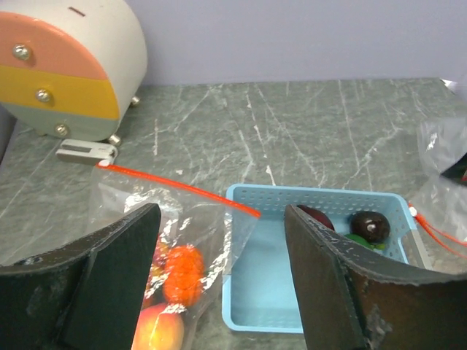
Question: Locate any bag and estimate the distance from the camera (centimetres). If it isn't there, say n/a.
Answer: 197,225, 41 centimetres

